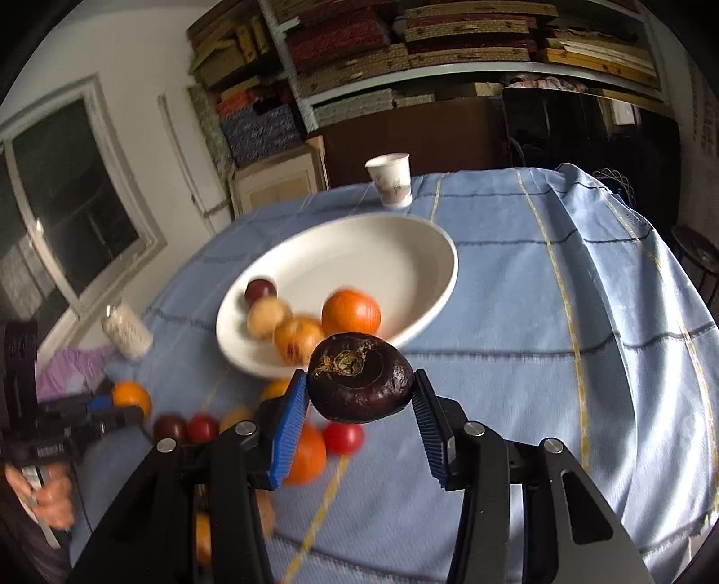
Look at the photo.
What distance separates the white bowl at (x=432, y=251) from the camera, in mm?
Roughly 281mm.

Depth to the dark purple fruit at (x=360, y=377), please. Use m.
Roughly 0.112m.

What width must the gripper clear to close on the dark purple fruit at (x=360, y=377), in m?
Roughly 0.046m.

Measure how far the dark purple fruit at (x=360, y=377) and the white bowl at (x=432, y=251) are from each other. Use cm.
Roughly 20.4cm.

